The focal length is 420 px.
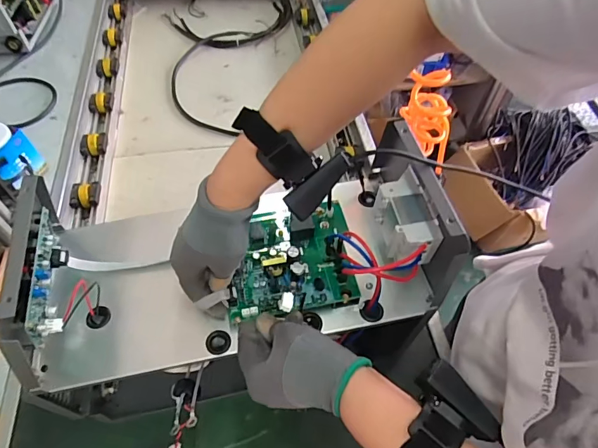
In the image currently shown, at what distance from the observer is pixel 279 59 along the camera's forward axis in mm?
1244

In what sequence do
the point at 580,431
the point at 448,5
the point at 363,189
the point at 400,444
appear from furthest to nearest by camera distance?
1. the point at 363,189
2. the point at 400,444
3. the point at 448,5
4. the point at 580,431

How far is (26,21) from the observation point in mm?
1113

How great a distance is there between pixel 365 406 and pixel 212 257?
183mm

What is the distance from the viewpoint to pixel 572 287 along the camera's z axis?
0.297 m

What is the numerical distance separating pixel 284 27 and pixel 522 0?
1197mm

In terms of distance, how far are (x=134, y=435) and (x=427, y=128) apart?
0.620 meters

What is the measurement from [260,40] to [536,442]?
1.271 metres

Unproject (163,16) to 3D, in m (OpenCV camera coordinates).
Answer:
(-0.458, -0.701, 1.392)

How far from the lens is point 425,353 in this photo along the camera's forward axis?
0.628 meters

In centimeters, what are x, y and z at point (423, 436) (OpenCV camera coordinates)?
(9.2, 15.9, 31.5)

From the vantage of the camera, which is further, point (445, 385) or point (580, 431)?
point (445, 385)

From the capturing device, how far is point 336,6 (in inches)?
49.26

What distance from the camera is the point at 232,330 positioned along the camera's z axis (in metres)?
0.445

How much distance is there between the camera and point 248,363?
39.4cm

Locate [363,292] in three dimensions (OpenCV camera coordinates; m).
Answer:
(0.074, 0.078, 0.481)

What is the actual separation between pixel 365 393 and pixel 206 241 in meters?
0.185

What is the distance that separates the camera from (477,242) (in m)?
1.664

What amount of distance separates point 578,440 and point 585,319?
0.076 metres

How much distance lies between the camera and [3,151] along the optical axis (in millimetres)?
719

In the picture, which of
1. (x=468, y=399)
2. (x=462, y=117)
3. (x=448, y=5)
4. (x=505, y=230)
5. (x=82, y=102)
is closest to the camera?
(x=448, y=5)

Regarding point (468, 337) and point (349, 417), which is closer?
point (349, 417)

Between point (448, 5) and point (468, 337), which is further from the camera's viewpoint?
point (468, 337)
